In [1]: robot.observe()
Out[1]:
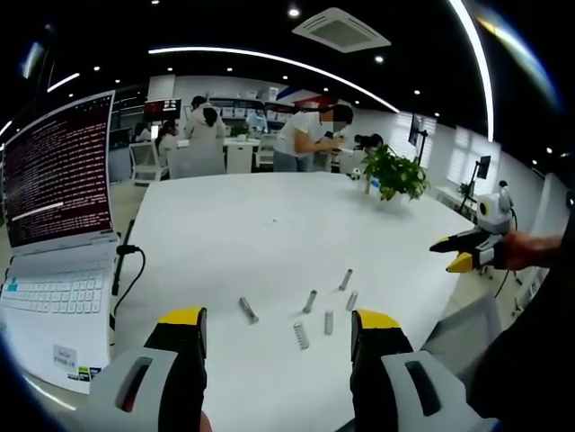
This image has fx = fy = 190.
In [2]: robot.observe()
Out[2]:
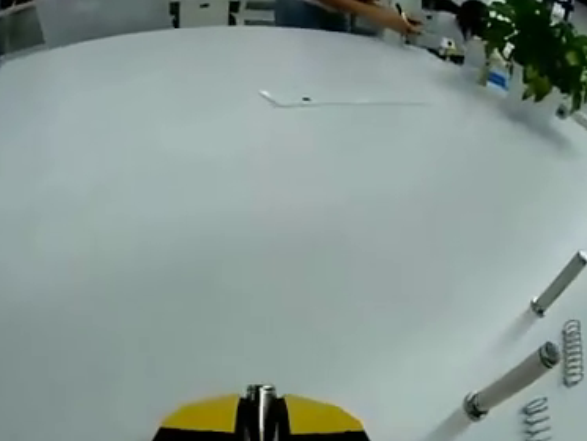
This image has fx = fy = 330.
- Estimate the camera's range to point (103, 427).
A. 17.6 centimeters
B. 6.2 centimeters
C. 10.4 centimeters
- C
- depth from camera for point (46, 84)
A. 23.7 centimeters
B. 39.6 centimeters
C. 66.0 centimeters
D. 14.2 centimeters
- B
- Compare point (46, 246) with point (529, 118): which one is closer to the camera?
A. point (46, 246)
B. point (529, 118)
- A
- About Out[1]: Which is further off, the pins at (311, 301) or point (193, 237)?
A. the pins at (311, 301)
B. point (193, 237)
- B
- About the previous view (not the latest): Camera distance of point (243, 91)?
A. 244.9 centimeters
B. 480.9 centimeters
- B
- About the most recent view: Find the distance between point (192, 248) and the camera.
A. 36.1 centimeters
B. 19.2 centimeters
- B
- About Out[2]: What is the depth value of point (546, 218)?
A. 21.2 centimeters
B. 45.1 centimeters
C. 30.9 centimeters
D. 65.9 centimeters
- C
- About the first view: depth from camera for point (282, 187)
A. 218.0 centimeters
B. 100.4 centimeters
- B
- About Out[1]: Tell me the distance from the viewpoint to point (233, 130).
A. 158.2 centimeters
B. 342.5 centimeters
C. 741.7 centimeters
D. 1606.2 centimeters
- B
